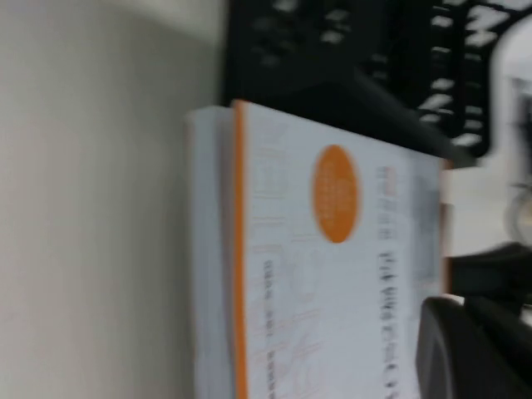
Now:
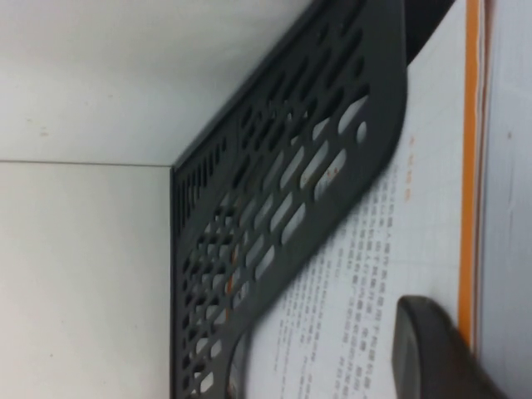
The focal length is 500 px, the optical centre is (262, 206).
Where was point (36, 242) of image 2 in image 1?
out of view
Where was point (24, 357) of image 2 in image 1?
out of view
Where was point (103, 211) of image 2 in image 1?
out of view
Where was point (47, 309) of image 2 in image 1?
out of view
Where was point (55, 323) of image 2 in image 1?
out of view
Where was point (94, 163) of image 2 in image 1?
out of view
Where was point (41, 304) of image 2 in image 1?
out of view
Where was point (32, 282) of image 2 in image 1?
out of view
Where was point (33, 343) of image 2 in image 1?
out of view
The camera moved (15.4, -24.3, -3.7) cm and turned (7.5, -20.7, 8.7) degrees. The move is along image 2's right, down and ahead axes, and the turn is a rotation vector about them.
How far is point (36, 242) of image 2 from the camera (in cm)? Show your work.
Match in image 1: out of view, so can't triangulate
Depth ≈ 37.3 cm
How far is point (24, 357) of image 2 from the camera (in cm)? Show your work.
Match in image 1: out of view, so can't triangulate
Depth ≈ 34.8 cm
